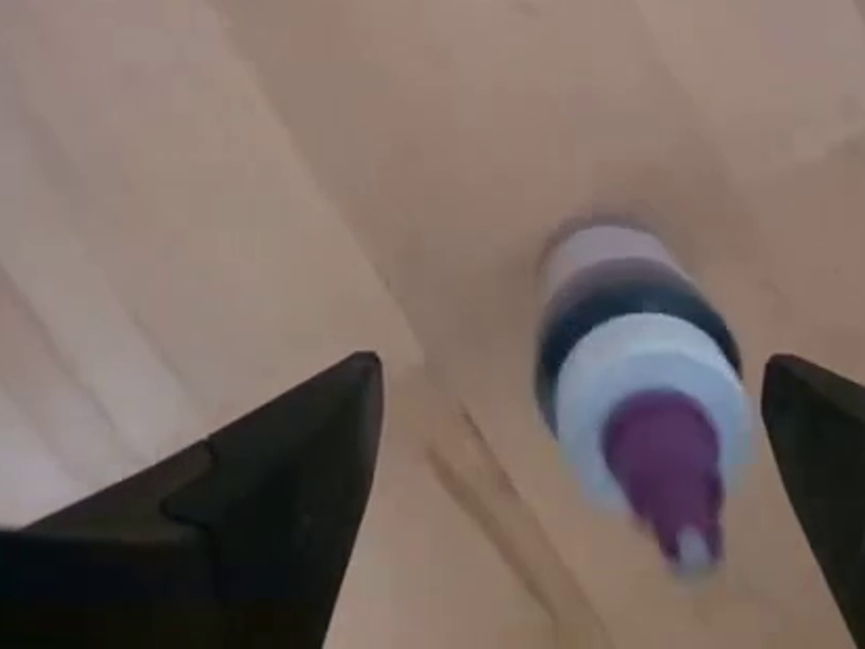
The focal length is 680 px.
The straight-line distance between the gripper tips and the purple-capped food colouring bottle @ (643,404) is 1.9 centimeters.
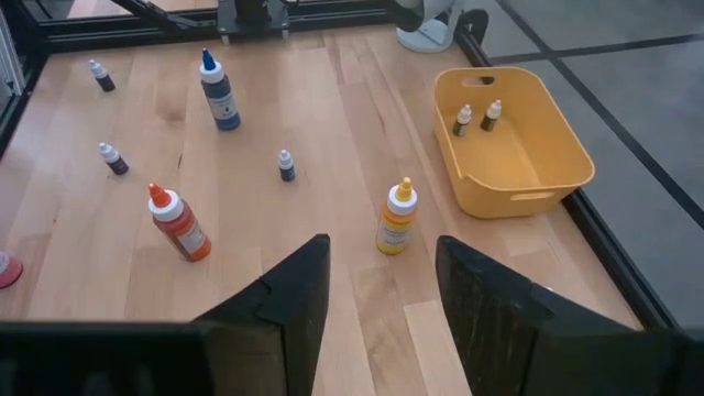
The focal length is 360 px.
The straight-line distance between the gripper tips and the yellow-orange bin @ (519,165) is 43.9 centimeters.
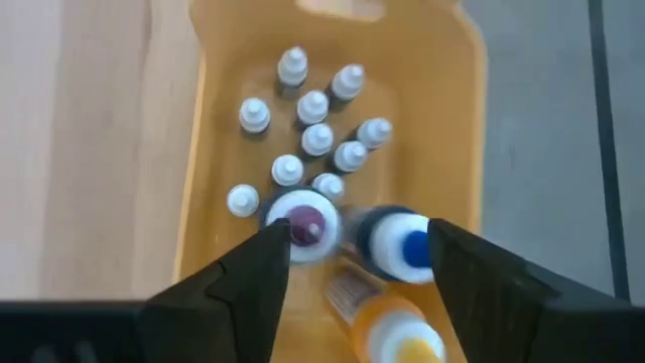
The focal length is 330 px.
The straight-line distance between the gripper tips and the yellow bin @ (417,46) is 12.4 centimeters.
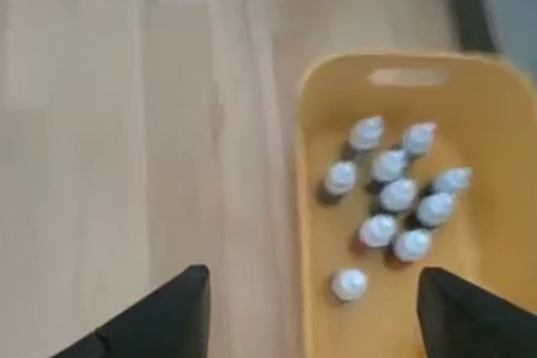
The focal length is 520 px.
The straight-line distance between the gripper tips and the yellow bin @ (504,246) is 24.9 centimeters.
